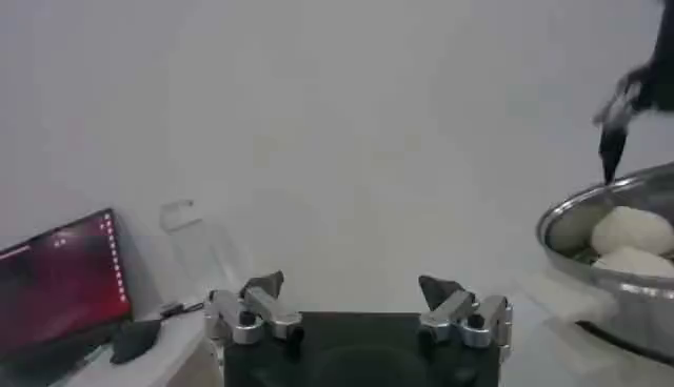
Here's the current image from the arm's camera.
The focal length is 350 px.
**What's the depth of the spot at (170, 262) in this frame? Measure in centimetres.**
Around 79.3 cm.

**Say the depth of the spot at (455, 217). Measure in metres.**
The depth is 0.694 m.

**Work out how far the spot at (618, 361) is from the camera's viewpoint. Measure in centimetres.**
30.5 cm from the camera.

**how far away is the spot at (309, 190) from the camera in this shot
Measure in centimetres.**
72.2 cm, roughly.

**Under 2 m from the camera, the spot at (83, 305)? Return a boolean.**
True

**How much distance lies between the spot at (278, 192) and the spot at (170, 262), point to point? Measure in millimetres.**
Close to 311 mm.

